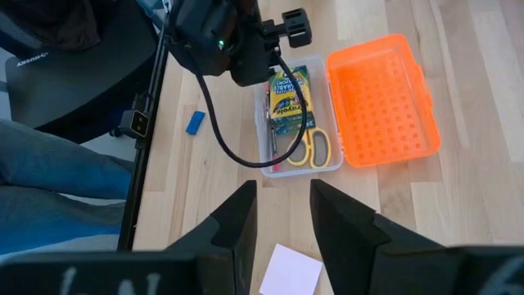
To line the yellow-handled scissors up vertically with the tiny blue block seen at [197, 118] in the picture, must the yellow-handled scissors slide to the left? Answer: Yes.
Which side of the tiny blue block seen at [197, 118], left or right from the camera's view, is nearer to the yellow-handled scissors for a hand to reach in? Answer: Right.
